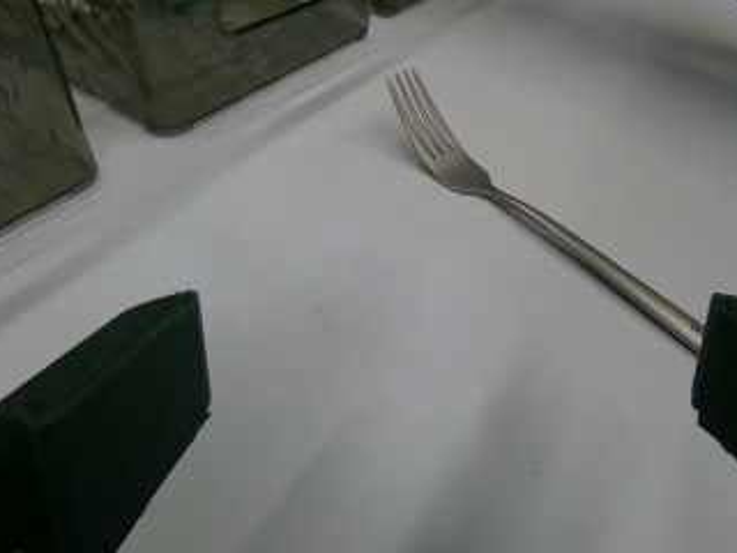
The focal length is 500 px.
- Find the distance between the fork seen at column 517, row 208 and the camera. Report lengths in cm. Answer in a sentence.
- From the viewpoint of this photo, the fork seen at column 517, row 208 is 20.0 cm away.
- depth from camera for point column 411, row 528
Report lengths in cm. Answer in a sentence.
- Relative to the camera, point column 411, row 528 sits at a depth of 12.2 cm.
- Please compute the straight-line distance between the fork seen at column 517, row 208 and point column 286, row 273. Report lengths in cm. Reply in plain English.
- Straight-line distance, the fork seen at column 517, row 208 to point column 286, row 273: 9.6 cm.
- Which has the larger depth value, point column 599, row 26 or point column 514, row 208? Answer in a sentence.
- Depth comparison of point column 599, row 26 and point column 514, row 208: the farther is point column 599, row 26.
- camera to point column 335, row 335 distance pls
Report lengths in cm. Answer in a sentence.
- Seen from the camera, point column 335, row 335 lies at a depth of 15.7 cm.
